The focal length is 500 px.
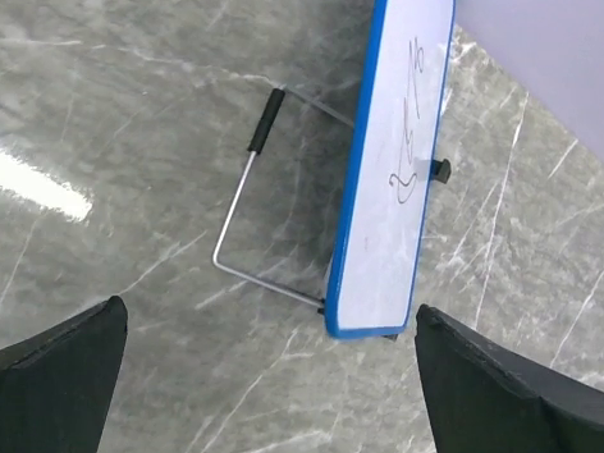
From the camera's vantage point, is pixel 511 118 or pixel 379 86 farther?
pixel 511 118

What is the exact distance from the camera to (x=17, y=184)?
31.4 cm

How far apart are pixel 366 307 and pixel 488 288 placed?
0.27 meters

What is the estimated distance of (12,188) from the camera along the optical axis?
31.2 cm

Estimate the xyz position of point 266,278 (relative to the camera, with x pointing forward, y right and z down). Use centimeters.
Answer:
(39.4, -2.8, 4.1)

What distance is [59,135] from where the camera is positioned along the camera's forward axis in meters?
0.33

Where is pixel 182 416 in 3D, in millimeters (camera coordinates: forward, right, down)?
(363, -89, 142)

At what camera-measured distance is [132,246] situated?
34.7cm

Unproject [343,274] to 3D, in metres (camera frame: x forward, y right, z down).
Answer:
(0.240, 0.020, 0.023)

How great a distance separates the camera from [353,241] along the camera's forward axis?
249 millimetres

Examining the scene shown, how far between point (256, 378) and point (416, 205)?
18.7 cm

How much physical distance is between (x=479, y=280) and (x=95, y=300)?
14.14 inches

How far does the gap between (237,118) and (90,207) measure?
4.96 inches

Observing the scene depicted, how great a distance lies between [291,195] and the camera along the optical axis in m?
0.40

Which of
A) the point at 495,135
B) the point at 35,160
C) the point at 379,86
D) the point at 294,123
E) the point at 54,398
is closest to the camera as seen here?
the point at 54,398

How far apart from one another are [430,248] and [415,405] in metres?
0.15

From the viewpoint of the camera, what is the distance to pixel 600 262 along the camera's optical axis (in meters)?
0.59

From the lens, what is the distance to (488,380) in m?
0.10

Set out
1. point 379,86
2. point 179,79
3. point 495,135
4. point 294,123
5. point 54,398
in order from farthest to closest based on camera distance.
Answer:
point 495,135 → point 294,123 → point 179,79 → point 379,86 → point 54,398

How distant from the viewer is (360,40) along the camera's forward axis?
43.4cm

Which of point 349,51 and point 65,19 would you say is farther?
point 349,51

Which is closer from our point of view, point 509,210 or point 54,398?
point 54,398

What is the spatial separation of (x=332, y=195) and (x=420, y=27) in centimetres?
14.5
